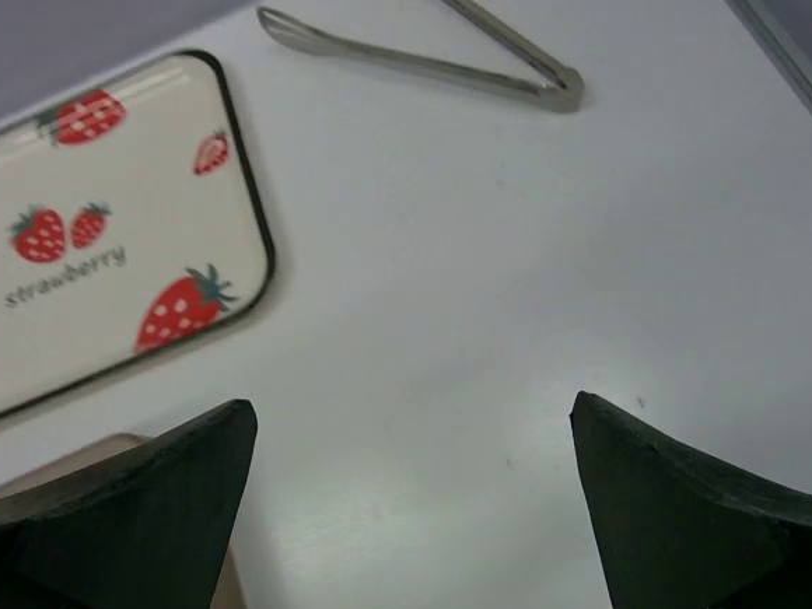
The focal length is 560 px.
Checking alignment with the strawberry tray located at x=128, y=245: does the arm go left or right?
left

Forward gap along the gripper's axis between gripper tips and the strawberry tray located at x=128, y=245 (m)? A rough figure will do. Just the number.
0.26

